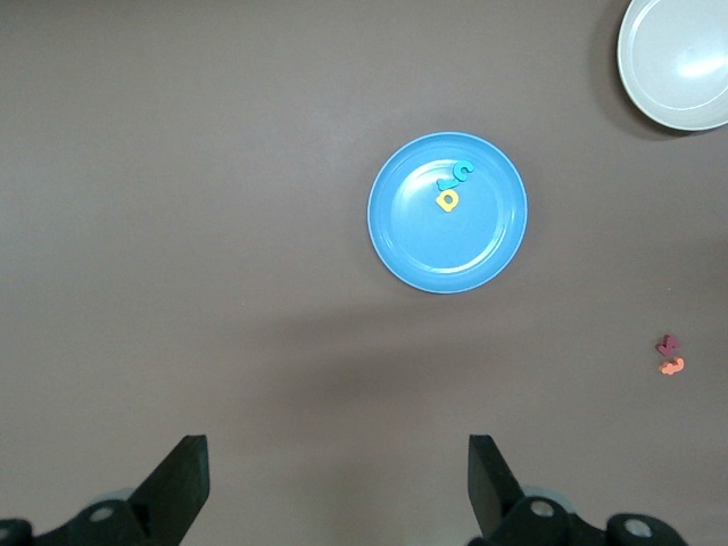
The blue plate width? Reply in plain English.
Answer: Just about 19.7 centimetres.
